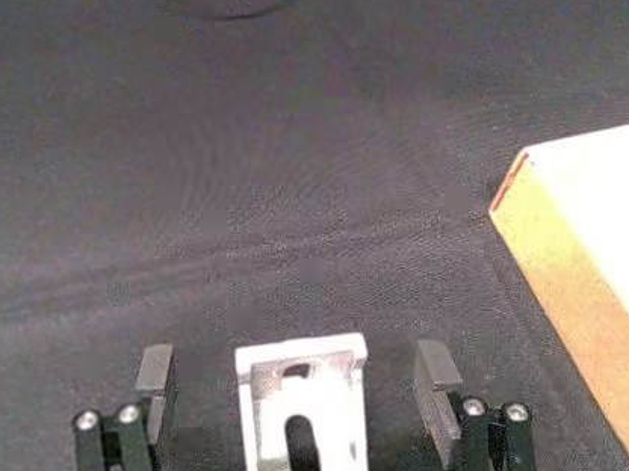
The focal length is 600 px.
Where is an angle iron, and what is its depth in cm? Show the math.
Position in the image: (303, 412)
Edges: (241, 413), (365, 408)
Span in pixels = √((365 - 241)² + (413 - 408)²) = 124 px
Actual span ≈ 3.6 cm
Depth = focal length × actual span / span in pixels = 600 × 3.6 / 124 = 17.4 cm
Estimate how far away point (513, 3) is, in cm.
32.2
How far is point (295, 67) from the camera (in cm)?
28.6
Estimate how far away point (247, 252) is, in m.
0.224
